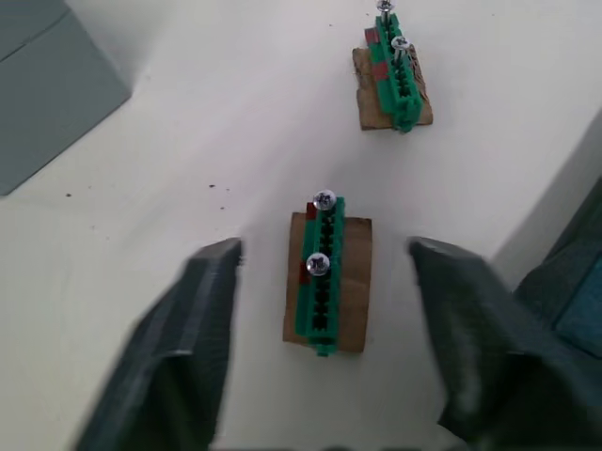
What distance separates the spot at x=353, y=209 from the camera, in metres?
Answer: Its depth is about 0.125 m.
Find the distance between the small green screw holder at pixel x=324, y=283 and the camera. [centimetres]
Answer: Roughly 10.6 cm from the viewpoint.
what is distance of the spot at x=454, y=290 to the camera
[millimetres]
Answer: Around 80 mm.
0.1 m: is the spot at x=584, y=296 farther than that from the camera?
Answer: No
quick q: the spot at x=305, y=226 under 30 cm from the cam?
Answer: Yes
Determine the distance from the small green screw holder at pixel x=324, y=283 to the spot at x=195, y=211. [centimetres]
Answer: Around 5.6 cm.
